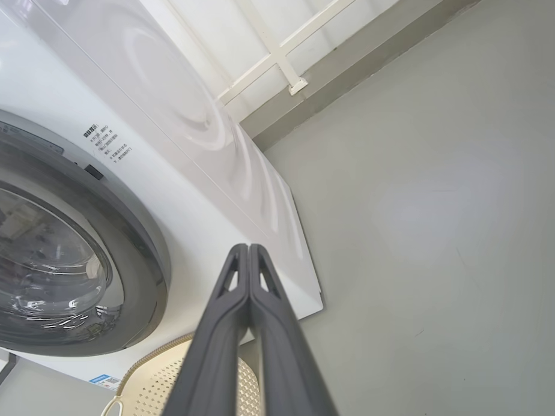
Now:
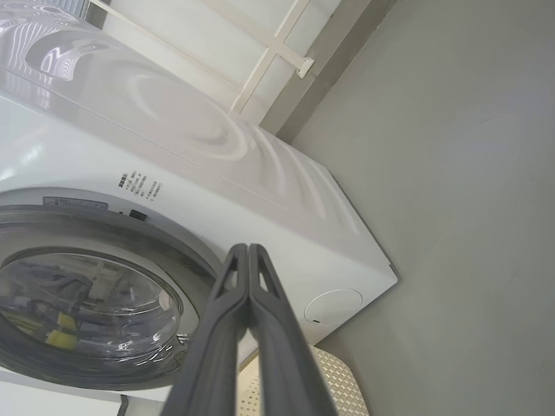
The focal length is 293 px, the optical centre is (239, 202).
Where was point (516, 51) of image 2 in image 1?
[481, 138]
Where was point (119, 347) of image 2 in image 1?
[28, 305]
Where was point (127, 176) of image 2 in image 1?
[96, 128]
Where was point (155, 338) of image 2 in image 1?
[72, 304]
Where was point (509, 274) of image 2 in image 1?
[420, 329]
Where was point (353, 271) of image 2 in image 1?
[287, 289]
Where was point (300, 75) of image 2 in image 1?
[290, 91]
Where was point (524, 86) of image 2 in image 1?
[478, 170]
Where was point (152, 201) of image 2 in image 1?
[115, 163]
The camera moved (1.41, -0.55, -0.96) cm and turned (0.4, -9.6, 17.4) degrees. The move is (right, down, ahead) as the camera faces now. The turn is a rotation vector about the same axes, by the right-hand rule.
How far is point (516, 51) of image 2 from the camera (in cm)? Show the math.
Match in image 1: (481, 138)
Lens distortion: too large to triangulate
Estimated depth ~ 47.5 cm
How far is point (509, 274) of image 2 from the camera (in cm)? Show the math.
Match in image 1: (420, 329)
Lens distortion: too large to triangulate
Estimated depth ~ 36.9 cm
